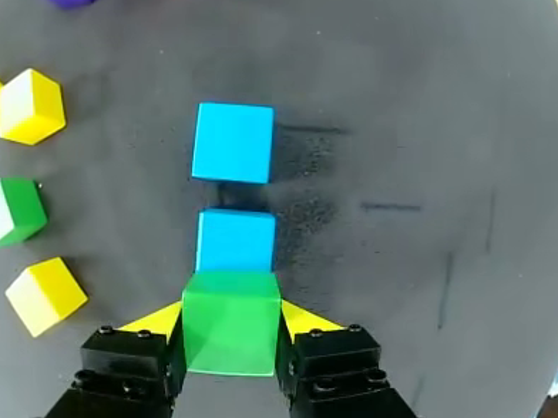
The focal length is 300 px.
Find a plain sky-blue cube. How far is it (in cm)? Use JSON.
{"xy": [234, 138], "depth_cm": 11.3}
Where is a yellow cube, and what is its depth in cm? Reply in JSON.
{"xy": [47, 292], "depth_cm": 12.1}
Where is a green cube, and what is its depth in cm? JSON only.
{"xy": [229, 309], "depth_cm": 8.5}
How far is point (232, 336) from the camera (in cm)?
8.5
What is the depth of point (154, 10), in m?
0.147
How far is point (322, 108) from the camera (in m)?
0.140
